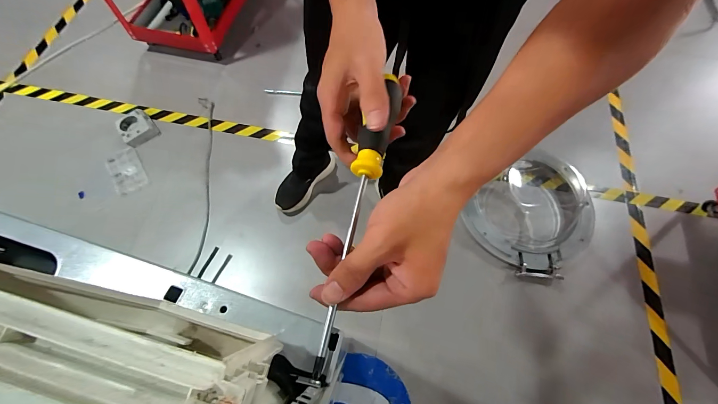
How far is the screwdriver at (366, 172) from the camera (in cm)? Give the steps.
Edges: (399, 80), (312, 377)
Actual span across the view ≈ 25.7 cm
Span in pixels = √((399 - 312)² + (377 - 80)²) = 309 px
Focal length ≈ 300 px
Depth = focal length × actual span / span in pixels = 300 × 25.7 / 309 = 25.0 cm
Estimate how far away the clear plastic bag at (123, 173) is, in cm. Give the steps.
Edges: (118, 151), (135, 191)
Actual span across the view ≈ 15.1 cm
Span in pixels = √((135 - 118)² + (191 - 151)²) = 43 px
Depth = focal length × actual span / span in pixels = 300 × 15.1 / 43 = 105.3 cm
